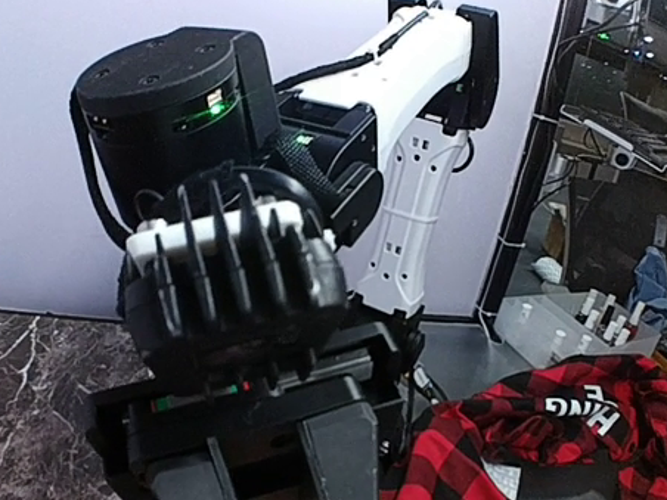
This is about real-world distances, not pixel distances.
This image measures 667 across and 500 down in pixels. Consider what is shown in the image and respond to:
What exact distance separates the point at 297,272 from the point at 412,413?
0.493 m

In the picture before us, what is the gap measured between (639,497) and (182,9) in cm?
81.9

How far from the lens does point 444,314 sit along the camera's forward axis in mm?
832

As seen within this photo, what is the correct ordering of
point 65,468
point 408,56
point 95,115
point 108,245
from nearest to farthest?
1. point 95,115
2. point 408,56
3. point 65,468
4. point 108,245

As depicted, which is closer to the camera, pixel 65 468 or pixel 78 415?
pixel 65 468

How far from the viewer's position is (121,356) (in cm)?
59.5

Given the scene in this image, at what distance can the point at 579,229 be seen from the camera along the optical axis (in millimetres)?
1370

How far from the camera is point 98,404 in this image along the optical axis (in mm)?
135

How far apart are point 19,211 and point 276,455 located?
2.227 ft

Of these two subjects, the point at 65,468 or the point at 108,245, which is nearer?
the point at 65,468

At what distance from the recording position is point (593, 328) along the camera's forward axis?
78.3cm

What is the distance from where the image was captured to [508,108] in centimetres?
69.3

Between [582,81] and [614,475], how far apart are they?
0.543 metres

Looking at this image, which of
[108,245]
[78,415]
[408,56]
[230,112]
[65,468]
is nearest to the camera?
[230,112]

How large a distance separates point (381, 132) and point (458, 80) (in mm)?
163

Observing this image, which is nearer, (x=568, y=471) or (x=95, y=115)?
(x=95, y=115)

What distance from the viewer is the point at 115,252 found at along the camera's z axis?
0.693m

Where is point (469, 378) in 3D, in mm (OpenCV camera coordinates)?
(192, 178, 677)

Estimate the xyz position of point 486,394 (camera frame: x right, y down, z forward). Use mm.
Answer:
(175, 164, 546)

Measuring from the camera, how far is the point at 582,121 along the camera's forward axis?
25.26 inches

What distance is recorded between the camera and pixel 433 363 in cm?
69.5

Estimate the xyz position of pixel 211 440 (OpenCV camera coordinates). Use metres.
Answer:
(-0.033, 0.051, 0.127)

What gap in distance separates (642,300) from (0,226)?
155.6 centimetres
